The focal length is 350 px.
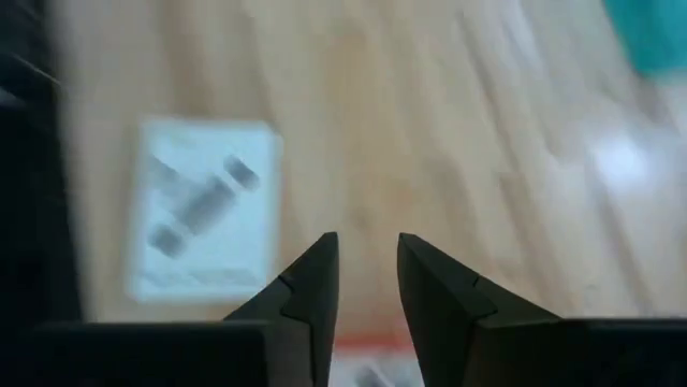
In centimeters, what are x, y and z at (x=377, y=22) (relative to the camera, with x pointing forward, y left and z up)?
(29.3, -3.0, 14.2)

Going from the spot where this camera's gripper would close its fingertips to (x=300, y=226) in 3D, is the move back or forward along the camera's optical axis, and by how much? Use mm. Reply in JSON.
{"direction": "forward", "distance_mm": 116}

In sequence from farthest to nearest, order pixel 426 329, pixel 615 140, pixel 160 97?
pixel 615 140 → pixel 160 97 → pixel 426 329

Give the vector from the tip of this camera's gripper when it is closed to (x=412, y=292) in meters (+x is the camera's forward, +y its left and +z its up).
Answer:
(-0.018, -0.008, -0.008)

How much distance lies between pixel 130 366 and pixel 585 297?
0.318m

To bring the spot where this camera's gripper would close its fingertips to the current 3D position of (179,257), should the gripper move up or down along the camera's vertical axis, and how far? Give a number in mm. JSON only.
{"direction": "down", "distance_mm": 22}

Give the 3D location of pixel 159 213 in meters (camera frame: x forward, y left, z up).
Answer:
(0.211, 0.111, -0.014)

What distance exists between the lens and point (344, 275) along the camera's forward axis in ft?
0.746

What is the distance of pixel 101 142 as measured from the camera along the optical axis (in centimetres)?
21.5

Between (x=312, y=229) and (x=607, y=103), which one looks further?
(x=607, y=103)

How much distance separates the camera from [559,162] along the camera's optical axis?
27.5 centimetres

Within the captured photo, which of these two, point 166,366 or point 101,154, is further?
point 101,154

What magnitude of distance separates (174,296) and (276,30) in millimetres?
207

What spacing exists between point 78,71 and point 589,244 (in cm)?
39.5

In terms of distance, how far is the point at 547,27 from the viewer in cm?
31.2

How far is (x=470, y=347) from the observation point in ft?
0.206

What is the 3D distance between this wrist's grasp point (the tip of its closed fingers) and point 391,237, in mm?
132

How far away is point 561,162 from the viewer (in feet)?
0.903

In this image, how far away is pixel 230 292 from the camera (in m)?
0.214

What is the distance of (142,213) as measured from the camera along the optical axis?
21.0cm

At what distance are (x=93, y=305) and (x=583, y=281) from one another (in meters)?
0.337

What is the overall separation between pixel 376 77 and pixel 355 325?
0.610ft

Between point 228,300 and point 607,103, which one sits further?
point 607,103

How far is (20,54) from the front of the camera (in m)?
0.220

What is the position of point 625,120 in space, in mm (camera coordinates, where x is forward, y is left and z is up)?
(295, -243, 59)

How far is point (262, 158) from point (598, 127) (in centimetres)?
27.5

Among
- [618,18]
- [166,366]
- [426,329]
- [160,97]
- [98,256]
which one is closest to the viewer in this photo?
[166,366]
